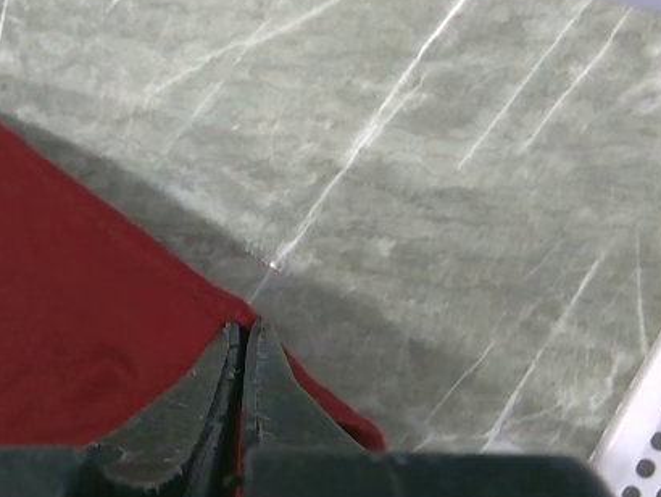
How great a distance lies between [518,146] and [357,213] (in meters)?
0.075

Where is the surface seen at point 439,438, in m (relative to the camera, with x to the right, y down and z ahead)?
(0.045, 0.080, 0.272)

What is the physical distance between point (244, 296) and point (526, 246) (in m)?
0.125

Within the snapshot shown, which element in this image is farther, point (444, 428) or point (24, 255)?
point (24, 255)

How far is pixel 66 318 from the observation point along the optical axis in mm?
287

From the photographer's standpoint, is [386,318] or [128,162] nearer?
[386,318]

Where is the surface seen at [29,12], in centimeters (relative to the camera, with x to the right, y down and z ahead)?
(-15.9, -12.5, 32.2)

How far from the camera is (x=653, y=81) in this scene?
27.8 cm

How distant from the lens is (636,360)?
0.872 feet

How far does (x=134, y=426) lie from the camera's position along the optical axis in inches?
3.33

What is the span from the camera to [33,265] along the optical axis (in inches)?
11.46

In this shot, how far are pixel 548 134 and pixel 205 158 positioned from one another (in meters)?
0.154

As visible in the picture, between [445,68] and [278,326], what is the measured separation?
0.138 m

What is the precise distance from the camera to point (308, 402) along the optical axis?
9.7 cm

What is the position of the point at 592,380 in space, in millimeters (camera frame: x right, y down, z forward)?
(106, 54, 267)

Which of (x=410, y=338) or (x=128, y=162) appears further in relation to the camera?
(x=128, y=162)

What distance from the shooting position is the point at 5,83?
1.045 feet

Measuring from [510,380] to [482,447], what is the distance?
0.030 metres

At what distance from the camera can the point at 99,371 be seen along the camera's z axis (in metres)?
0.283

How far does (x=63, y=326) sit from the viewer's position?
28.7cm
